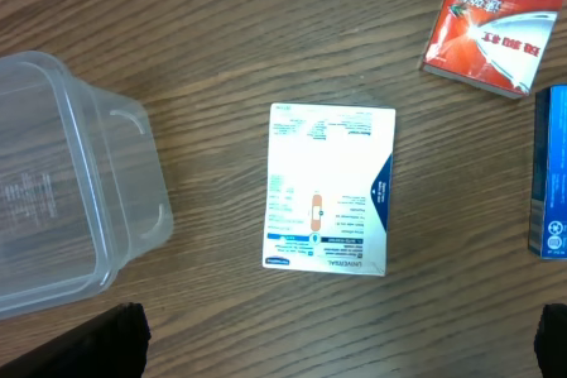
**how much do we shift the wrist sideways to center the fingers on the container at x=54, y=210**
It comes to 22.3 cm left.

**Give the depth of the container at x=54, y=210 relative to the camera.**
It's 32.0 cm away.

